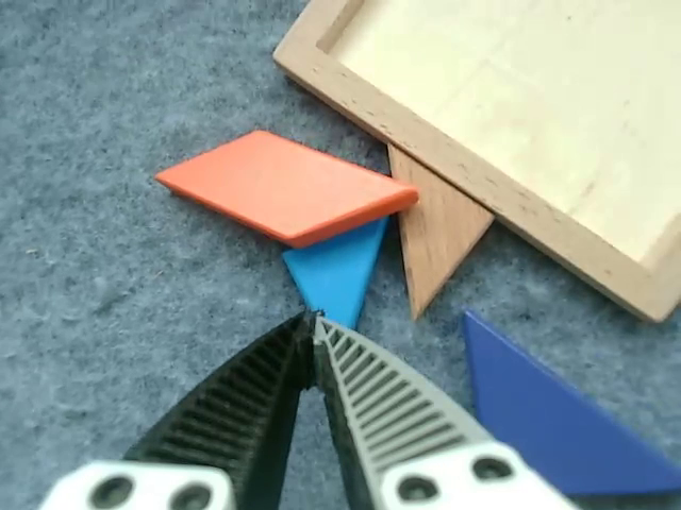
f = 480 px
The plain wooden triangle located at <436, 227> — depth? The plain wooden triangle located at <436, 227> sits about 12.0cm away.
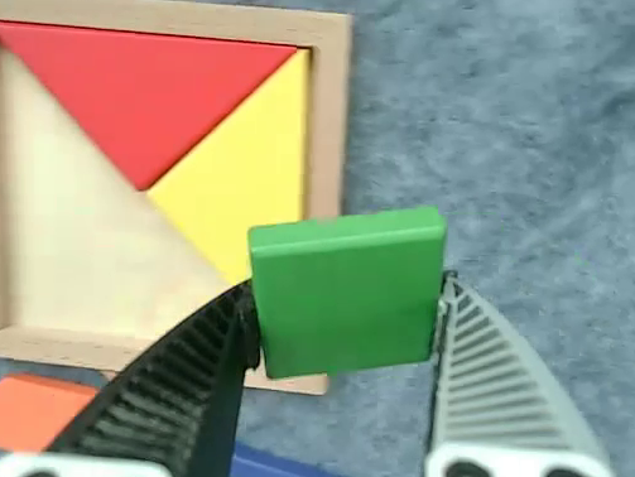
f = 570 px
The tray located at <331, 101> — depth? The tray located at <331, 101> sits about 17.2cm away.
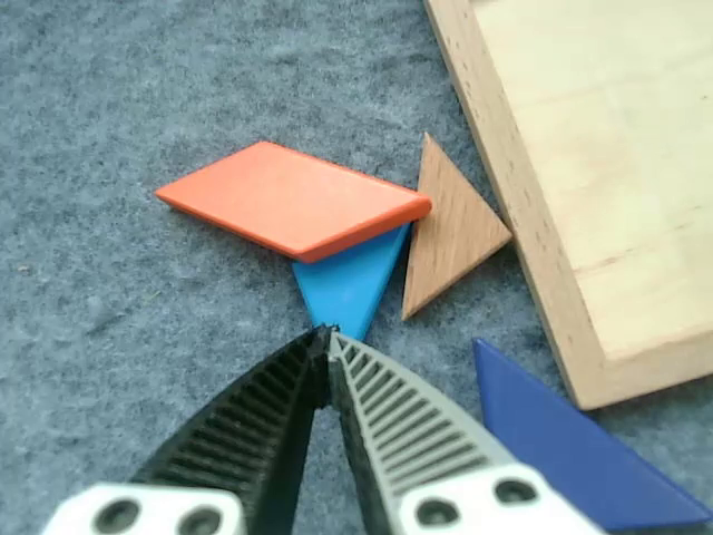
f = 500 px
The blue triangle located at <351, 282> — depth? The blue triangle located at <351, 282> sits about 12.3cm away.
